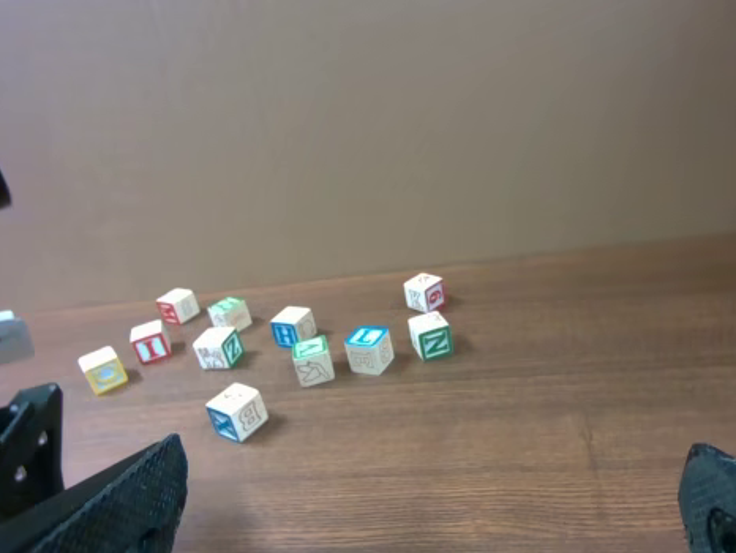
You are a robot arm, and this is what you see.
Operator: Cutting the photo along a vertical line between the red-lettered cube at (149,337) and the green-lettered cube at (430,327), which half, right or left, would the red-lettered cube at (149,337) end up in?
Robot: left
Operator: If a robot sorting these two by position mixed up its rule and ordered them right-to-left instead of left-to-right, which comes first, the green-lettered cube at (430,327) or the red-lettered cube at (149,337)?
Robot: the green-lettered cube
